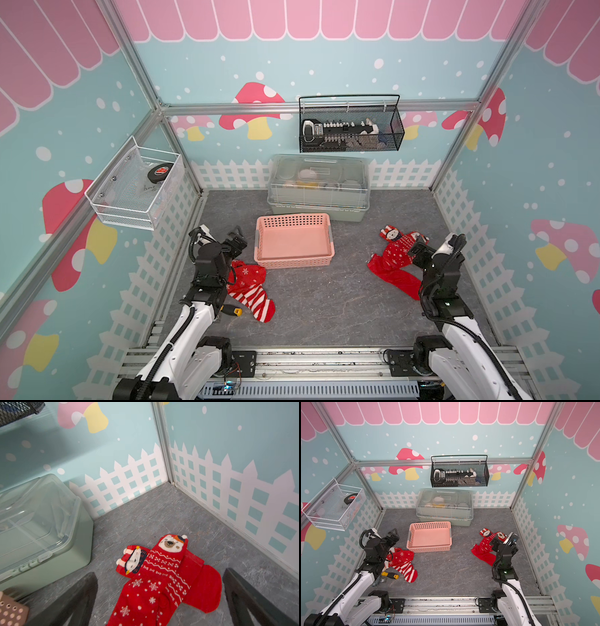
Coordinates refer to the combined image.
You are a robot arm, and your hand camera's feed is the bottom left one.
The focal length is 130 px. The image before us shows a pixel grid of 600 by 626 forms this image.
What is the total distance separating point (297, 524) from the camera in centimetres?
20.8

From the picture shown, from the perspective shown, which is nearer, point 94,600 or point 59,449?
point 94,600

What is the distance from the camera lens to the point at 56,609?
0.068 metres

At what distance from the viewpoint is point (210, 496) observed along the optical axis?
0.412 m

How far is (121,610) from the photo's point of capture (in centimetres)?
24.4

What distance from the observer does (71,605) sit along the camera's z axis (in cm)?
7.4

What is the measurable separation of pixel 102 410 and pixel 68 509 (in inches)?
13.01

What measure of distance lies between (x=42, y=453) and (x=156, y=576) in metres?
0.506

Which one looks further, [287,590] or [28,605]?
[28,605]

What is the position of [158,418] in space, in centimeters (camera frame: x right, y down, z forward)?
(3.7, -35.3, 48.4)

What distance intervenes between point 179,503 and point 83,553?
34.2cm

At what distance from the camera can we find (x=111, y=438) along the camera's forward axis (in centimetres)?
48.1

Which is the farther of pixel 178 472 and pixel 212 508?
pixel 178 472

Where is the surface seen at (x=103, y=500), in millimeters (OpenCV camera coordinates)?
(-203, -59, 578)

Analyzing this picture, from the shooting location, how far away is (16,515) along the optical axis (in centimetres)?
26.8

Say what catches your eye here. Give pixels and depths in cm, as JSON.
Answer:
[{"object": "bear-faced sock", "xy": [171, 557], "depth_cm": 29.9}, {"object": "dark-hooded sock", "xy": [134, 562], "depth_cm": 34.0}]

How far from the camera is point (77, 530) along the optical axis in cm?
36.9

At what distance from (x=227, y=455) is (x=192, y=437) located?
142 millimetres
